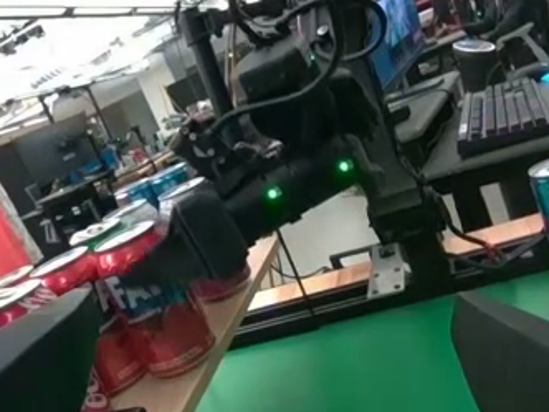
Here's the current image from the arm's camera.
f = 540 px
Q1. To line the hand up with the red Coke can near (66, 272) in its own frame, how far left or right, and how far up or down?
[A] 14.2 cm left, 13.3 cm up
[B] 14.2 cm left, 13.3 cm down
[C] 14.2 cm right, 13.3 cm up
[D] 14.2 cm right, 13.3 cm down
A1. [B] 14.2 cm left, 13.3 cm down

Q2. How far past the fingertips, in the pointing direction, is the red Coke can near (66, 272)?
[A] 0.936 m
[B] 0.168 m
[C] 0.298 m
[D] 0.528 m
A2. [C] 0.298 m

